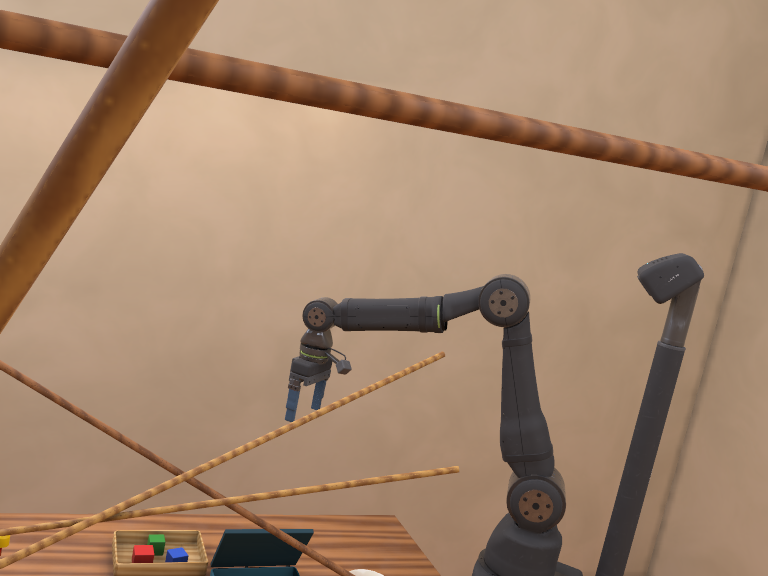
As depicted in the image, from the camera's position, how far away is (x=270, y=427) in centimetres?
262.9

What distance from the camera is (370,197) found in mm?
2582

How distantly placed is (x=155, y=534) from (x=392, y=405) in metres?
1.340

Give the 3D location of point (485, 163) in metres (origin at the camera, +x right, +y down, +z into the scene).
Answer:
(0.379, -0.465, 2.721)

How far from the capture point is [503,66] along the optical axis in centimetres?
266.3

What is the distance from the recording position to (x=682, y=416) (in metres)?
3.378

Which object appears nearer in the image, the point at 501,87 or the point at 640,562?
the point at 501,87

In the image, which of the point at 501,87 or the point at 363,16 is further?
the point at 501,87

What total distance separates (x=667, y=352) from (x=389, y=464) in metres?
1.636

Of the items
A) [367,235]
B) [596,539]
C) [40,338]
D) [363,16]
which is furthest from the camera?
[596,539]

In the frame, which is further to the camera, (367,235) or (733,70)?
(733,70)

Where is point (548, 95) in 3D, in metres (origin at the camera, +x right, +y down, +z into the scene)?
(0.623, -0.729, 2.758)

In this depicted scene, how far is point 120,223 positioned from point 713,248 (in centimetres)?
247.4

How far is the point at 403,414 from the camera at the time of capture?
111.12 inches

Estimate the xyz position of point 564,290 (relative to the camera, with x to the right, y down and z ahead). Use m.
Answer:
(0.738, 0.010, 2.978)

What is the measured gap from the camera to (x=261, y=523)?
3.828ft

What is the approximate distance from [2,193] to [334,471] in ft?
4.876

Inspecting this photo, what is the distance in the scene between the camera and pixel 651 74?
9.545ft

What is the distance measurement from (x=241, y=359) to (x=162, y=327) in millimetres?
292

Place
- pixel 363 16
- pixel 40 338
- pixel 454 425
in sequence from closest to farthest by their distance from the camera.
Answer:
1. pixel 40 338
2. pixel 363 16
3. pixel 454 425

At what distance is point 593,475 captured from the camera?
3.253 metres

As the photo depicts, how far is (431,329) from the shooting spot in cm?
153.5

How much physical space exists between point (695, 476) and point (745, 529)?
12.72 inches
